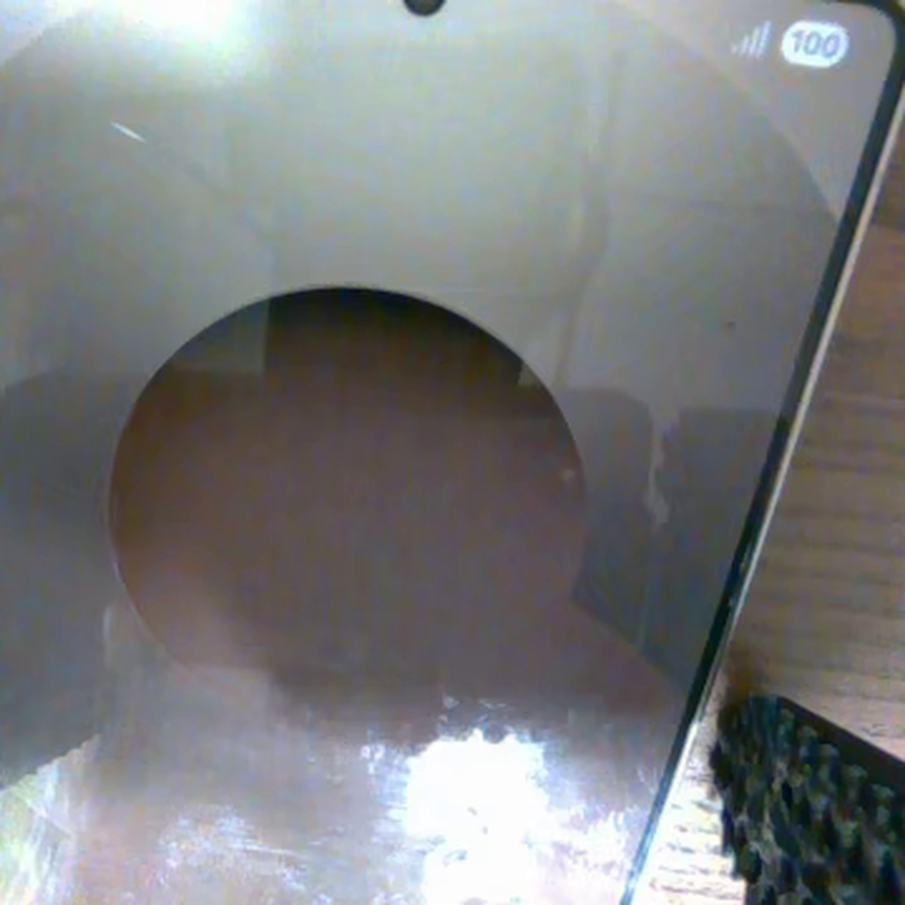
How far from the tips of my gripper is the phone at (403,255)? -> ~57 millimeters
